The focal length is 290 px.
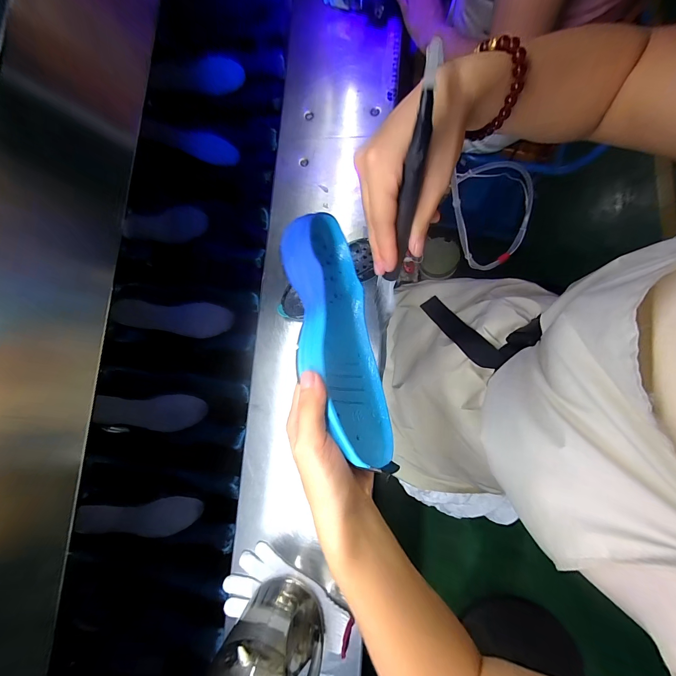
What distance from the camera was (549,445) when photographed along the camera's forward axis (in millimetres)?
208

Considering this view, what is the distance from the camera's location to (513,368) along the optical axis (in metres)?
0.315

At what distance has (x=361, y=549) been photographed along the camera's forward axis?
0.207m

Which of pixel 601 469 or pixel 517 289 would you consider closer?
pixel 601 469

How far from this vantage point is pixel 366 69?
0.612 m

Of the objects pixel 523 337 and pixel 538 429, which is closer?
pixel 538 429

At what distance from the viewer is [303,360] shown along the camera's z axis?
0.236 meters

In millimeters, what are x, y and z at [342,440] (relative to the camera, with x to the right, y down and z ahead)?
(3, 73, 208)

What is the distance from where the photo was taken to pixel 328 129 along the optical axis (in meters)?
0.602

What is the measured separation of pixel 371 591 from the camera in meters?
0.204

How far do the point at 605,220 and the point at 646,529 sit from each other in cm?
154.9

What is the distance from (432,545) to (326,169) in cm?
121.1

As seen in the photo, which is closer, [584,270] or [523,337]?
[523,337]

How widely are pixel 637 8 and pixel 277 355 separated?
803 millimetres

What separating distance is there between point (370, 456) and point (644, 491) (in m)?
0.151

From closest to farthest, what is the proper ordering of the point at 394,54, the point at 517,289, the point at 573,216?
the point at 517,289 < the point at 394,54 < the point at 573,216

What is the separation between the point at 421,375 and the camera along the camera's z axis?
415mm

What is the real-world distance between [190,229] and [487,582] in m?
1.330

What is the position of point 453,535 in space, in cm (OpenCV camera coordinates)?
(40.9, 70.1, 104.5)

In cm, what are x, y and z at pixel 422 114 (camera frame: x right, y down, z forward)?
(4.7, -12.3, 16.2)

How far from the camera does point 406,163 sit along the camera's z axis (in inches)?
7.20

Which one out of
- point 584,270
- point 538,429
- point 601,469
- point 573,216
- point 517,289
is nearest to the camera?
point 601,469

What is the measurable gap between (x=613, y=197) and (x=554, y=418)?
4.738ft
